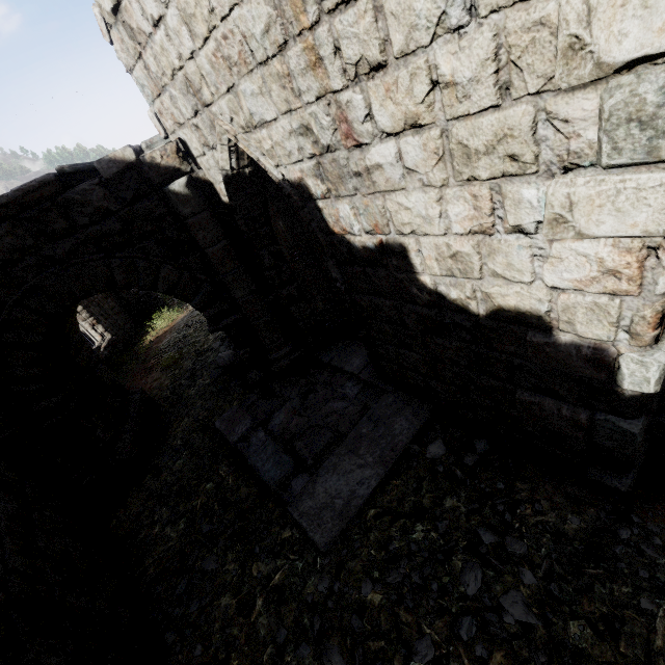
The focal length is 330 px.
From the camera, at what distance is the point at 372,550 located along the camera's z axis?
146 inches

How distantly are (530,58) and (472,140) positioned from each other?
1.61 feet

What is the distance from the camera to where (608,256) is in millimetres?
2043

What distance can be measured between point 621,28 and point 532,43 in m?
0.38

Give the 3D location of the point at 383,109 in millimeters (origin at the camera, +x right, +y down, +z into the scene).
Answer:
(378, -1638, 2443)

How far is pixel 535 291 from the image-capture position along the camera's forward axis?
254cm

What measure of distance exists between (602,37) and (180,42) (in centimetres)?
394

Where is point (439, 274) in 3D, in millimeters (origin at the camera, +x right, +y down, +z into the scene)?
(997, -540, 3113)

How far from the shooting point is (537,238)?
2270 mm

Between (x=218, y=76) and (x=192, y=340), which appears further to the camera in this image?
(x=192, y=340)

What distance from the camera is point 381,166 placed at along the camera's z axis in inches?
109

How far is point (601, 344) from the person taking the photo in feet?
8.00

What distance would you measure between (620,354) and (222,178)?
4.87 meters

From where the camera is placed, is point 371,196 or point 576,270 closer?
point 576,270

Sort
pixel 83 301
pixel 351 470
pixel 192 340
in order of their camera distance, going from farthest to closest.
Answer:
pixel 83 301, pixel 192 340, pixel 351 470

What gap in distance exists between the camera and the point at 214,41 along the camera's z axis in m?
3.19

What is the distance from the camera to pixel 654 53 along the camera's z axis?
1.40 m

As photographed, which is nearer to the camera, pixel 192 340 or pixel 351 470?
pixel 351 470

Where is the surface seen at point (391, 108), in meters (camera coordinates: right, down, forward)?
(0.42, -1.62, 2.40)

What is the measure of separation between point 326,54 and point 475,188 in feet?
4.91

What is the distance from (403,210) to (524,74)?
1249 millimetres

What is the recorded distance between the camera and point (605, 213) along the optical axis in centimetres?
187

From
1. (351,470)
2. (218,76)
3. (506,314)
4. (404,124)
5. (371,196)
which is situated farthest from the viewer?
(351,470)
